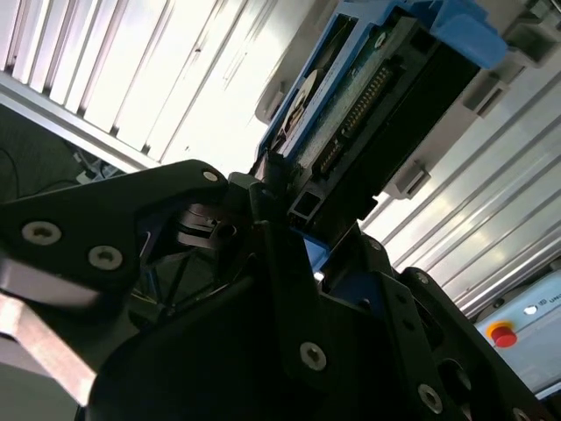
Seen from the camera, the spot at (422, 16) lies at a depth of 0.103 m.
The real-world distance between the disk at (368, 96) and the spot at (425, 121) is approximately 0.019 m.
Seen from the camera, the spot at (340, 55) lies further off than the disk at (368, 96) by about 0.033 m.
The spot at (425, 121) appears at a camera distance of 0.105 m.
